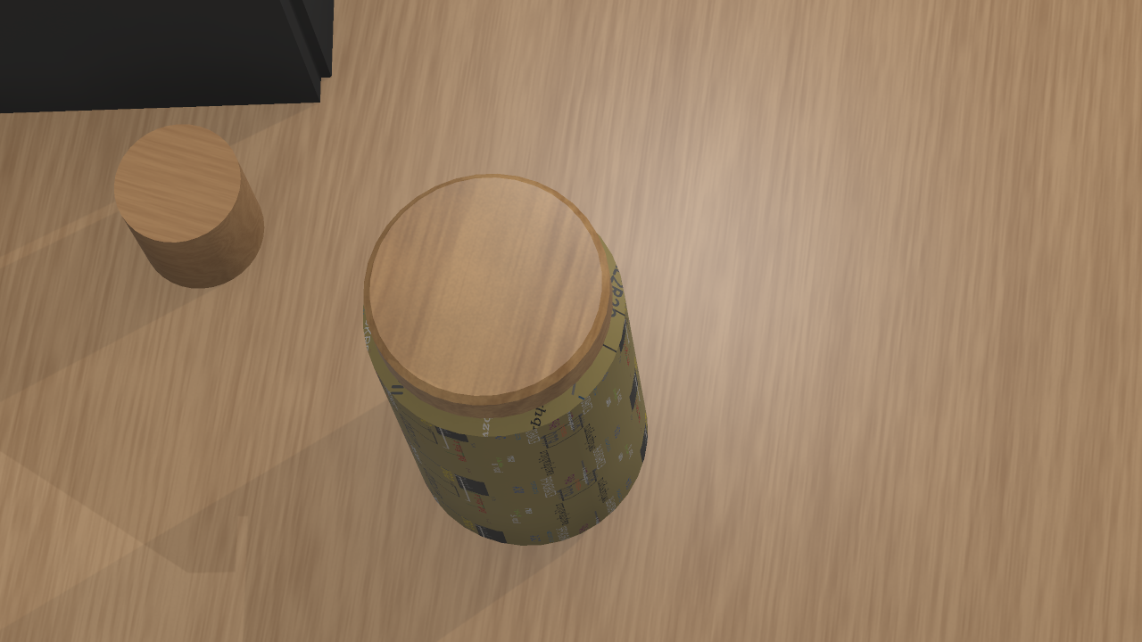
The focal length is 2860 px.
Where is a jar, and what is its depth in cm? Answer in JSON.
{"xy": [508, 358], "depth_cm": 75.6}
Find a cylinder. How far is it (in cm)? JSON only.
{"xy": [189, 206], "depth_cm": 88.3}
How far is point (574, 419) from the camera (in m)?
0.78
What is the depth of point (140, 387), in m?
0.91
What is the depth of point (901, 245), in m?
0.90
